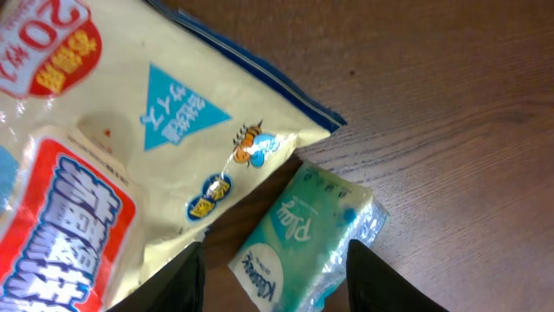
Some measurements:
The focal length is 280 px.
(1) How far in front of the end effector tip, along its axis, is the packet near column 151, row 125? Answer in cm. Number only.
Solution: 2.1
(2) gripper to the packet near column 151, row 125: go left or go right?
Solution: left
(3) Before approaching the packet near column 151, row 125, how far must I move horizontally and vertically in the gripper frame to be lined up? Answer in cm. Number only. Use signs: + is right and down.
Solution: [-4.3, -3.9]
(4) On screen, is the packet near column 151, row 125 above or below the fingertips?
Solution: above
